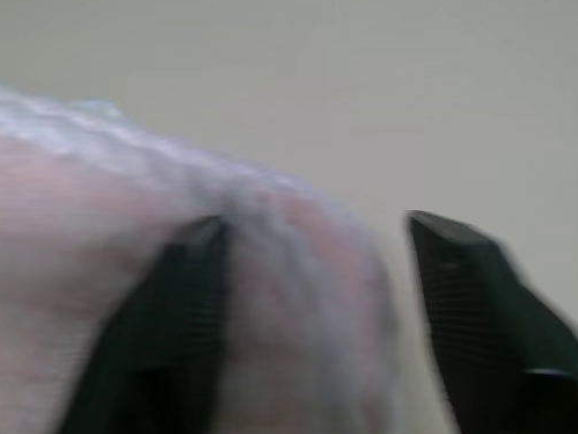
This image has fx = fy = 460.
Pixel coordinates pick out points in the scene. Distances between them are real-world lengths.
A straight line from the spot at pixel <265, 295> to the spot at pixel <130, 178> would be 3.8 cm long.
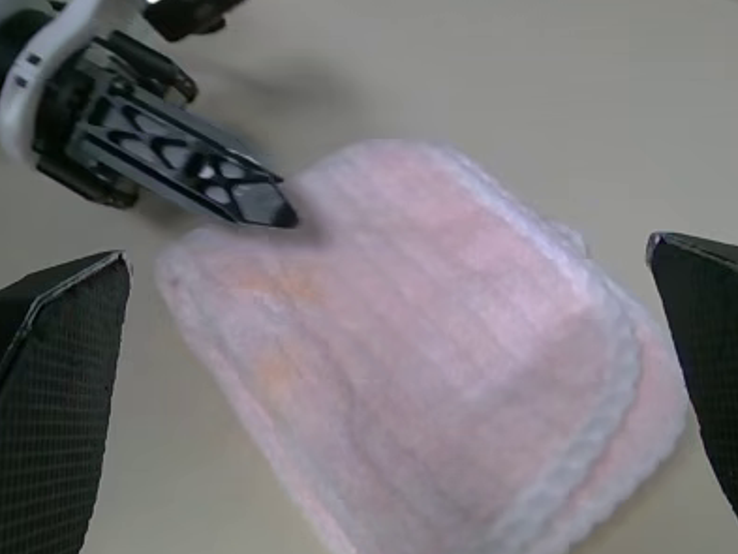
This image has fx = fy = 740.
A straight line from the spot at pixel <581, 290> to the spot at pixel <442, 408> would be 7.5 cm long.
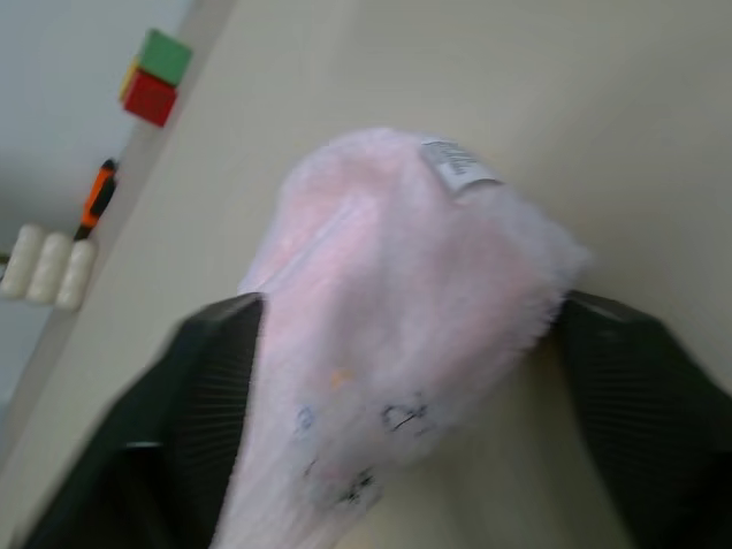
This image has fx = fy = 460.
A straight line from the spot at pixel <714, 288> to the spot at pixel <333, 227> would be 9.2 cm long.
